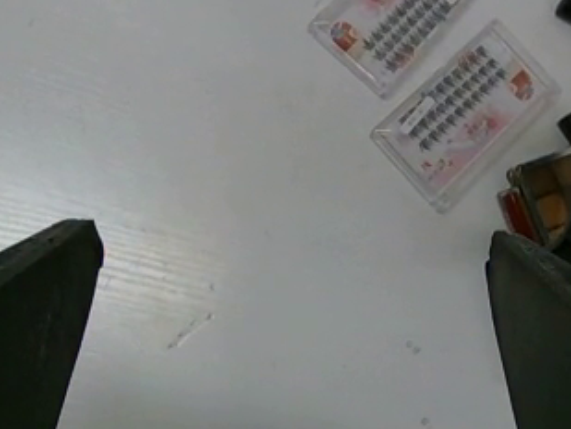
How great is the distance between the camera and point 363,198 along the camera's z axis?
0.42 m

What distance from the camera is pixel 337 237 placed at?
415mm

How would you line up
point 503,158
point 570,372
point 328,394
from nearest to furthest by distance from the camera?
point 570,372
point 328,394
point 503,158

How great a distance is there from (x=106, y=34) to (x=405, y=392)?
262 mm

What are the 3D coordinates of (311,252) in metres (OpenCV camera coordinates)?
(0.015, 0.021, 0.411)

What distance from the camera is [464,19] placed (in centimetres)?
45.3

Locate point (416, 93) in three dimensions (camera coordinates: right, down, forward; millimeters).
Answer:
(81, -74, 438)

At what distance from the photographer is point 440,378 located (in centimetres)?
41.3

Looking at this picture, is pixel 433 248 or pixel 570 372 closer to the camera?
pixel 570 372

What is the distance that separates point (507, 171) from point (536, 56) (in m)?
0.08

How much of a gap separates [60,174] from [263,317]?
0.13m

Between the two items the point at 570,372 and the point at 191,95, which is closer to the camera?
the point at 570,372

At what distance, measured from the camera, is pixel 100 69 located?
15.99 inches

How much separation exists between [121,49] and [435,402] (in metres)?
0.27

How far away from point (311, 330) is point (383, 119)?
131 mm

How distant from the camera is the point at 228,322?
1.302ft

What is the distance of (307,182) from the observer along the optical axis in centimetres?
41.7

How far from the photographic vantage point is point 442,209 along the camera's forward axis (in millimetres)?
429

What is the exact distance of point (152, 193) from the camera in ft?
1.31

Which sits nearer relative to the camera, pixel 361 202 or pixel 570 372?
pixel 570 372

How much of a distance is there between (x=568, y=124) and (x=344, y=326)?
7.57 inches

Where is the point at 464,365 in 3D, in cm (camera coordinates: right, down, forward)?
(10.3, 8.6, 41.7)

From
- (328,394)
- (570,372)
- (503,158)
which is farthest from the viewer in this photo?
(503,158)
